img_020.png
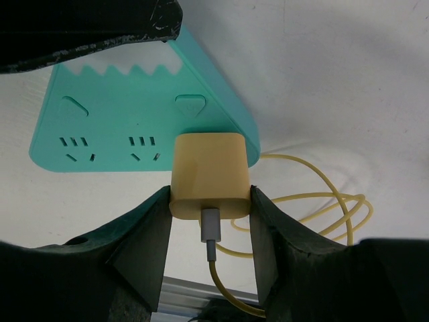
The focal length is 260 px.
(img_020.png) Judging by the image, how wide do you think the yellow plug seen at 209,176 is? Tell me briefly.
Looks like 41 millimetres.
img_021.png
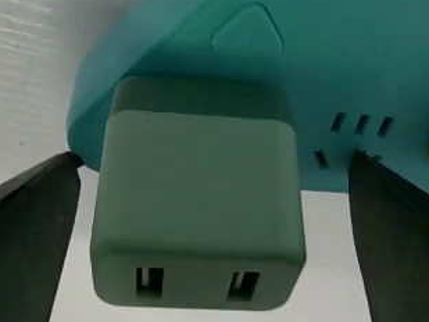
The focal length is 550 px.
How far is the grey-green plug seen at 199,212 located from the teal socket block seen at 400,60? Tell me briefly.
Close to 57 millimetres.
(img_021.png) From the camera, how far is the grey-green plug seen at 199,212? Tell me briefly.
The depth is 105 millimetres.
